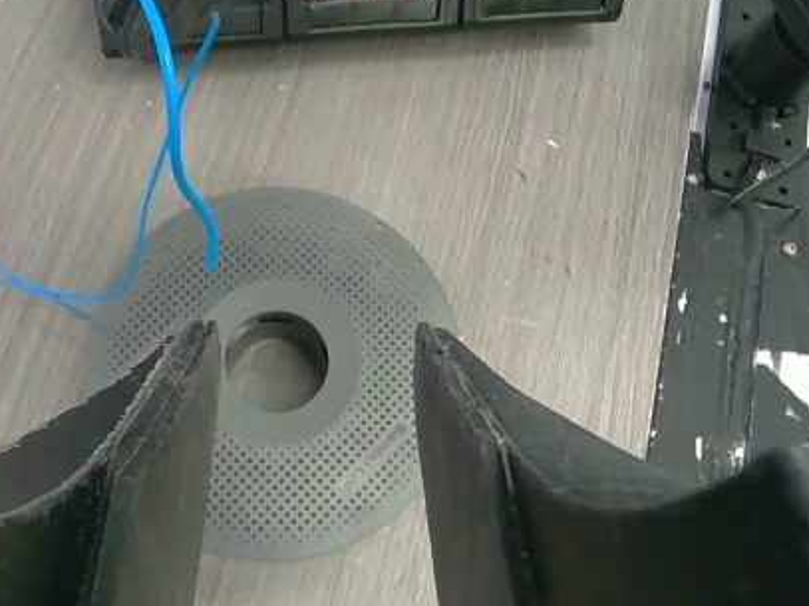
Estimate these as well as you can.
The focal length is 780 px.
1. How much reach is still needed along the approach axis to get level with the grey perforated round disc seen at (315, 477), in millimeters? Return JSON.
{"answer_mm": 80}
